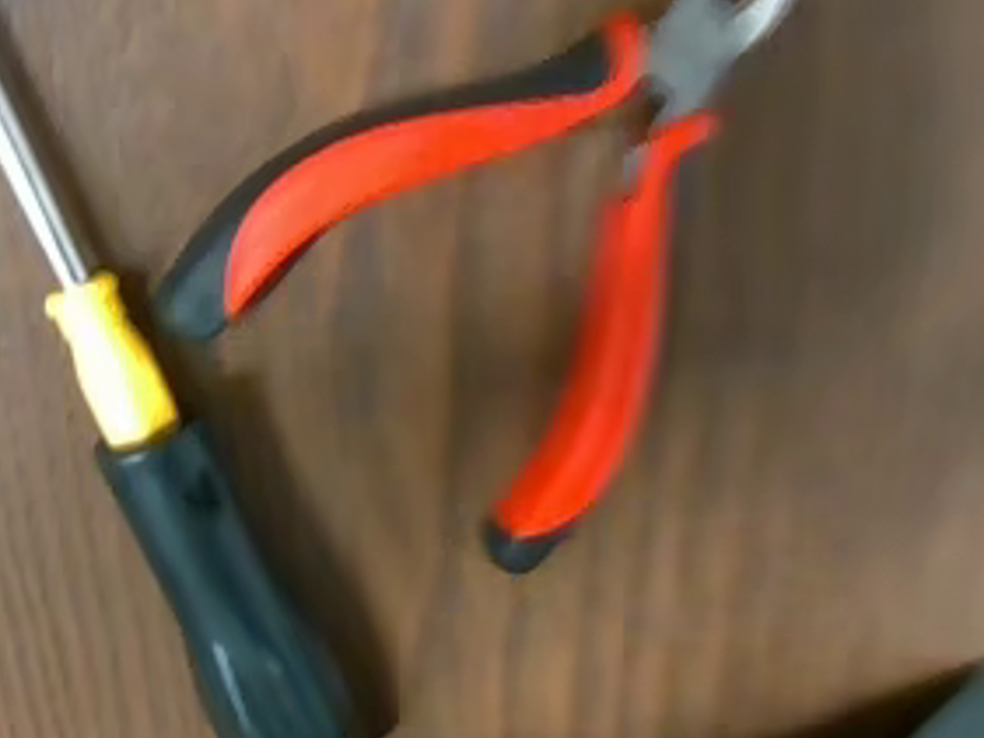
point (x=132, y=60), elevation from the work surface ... 0 mm
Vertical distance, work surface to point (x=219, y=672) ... 17 mm
